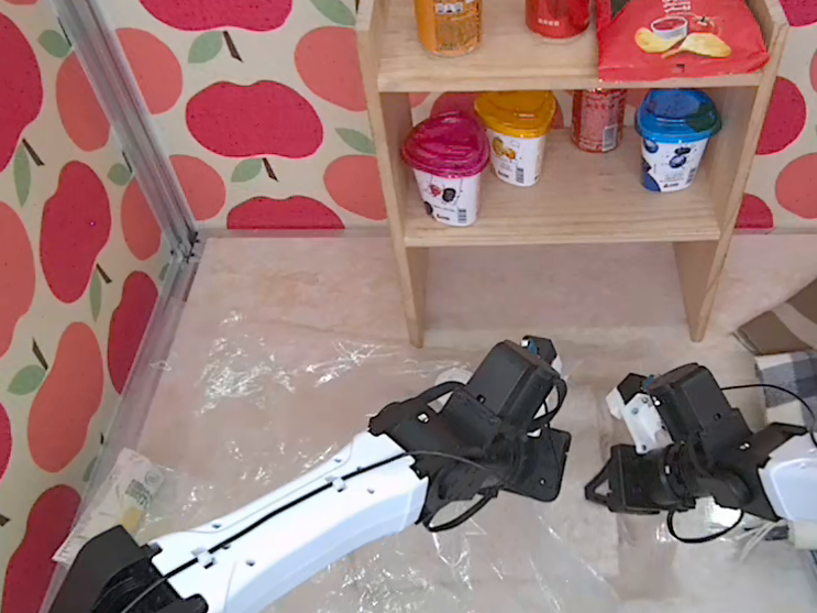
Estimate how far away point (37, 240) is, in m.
0.905
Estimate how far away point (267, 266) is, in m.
1.198
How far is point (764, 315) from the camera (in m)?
1.121
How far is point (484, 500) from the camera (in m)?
0.732
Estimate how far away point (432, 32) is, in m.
0.767
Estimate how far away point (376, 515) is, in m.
0.544
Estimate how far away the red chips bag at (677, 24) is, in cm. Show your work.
Physical span ≈ 16.0 cm
Endpoints: (593, 24), (761, 24)
Span in the image = 761 - 593 = 168 px
Focal length ≈ 810 px
Distance = focal length · physical span / span in the image = 810 · 16.0 / 168 = 77.1 cm
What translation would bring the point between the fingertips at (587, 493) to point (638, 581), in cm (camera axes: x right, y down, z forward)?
5.6, 9.5, -1.3
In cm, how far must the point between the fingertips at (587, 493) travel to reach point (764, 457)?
28.4
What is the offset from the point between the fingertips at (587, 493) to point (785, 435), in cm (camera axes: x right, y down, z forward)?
15.3, -10.1, -21.9
